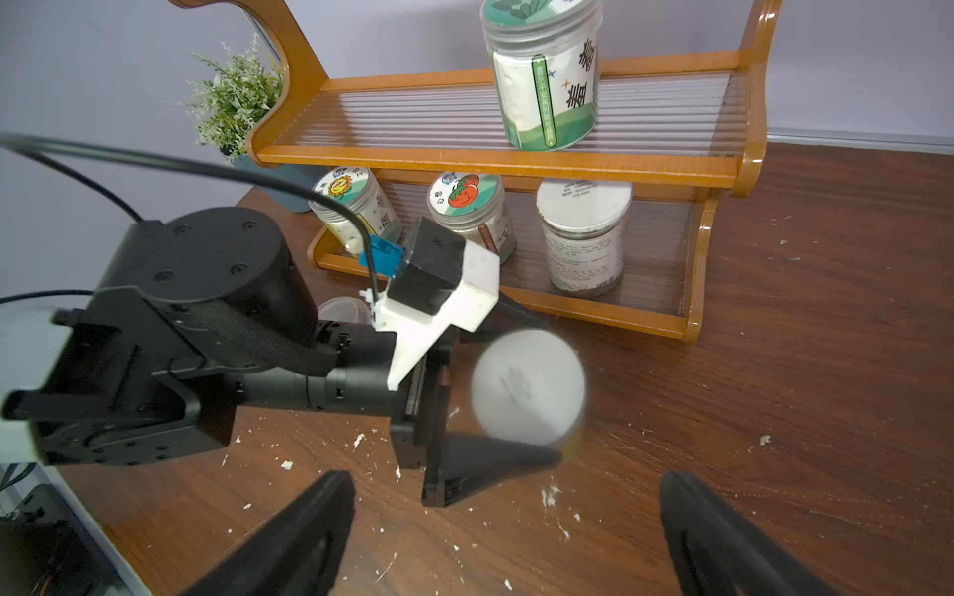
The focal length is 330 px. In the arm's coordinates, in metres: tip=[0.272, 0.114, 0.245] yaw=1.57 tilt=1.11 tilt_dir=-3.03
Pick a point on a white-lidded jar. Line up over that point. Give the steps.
White-lidded jar: pixel (527, 395)
Spot straight below the gripper: (552, 537)
Error right in the image ≈ -0.003 m
Error up in the image ≈ 0.074 m
Image right, in the arm's axes = (cos(yaw), sin(yaw)) = (cos(1.57), sin(1.57)) = (0.001, 1.000)
Image up, in the arm's axes = (-sin(yaw), cos(yaw)) = (-1.000, 0.001)
Move = error right * image right + error up * image up = -0.003 * (0.001, 1.000) + 0.074 * (-1.000, 0.001) = (-0.074, -0.003) m
Goal = tip + move = (0.272, 0.114) + (-0.074, -0.003) = (0.198, 0.111) m
Length of the move = sqrt((-0.074)^2 + (-0.003)^2) = 0.074 m
Lined up before moving (within 0.02 m)? 0.074 >= 0.02, so no
